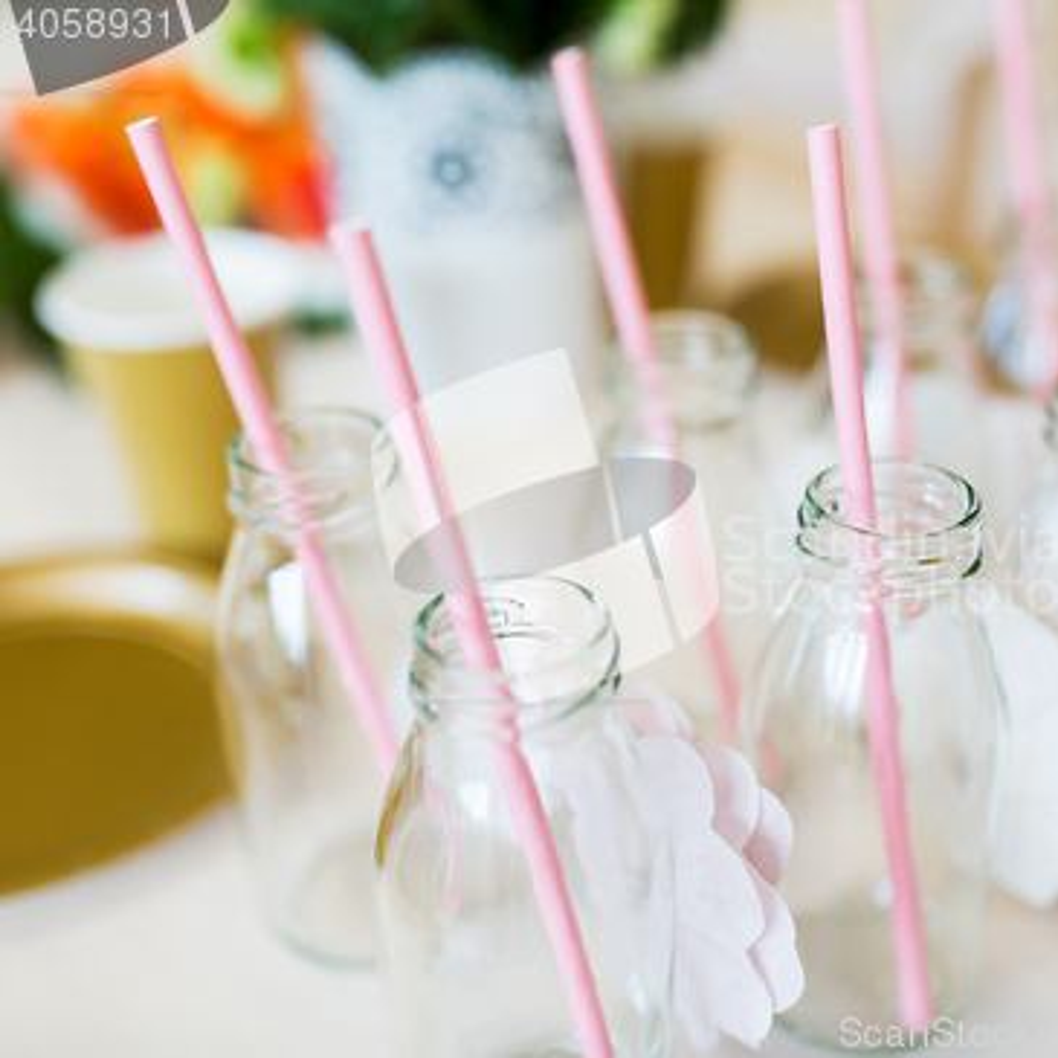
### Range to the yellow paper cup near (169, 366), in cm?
58.2 cm.

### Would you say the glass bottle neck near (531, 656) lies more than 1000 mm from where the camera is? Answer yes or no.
No.

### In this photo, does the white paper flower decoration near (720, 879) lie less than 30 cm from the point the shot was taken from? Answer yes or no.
No.

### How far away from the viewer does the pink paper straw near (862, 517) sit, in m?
0.401 m.

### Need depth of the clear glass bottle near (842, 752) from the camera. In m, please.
0.432 m.

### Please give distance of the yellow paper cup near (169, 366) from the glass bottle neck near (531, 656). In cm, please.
23.7 cm.

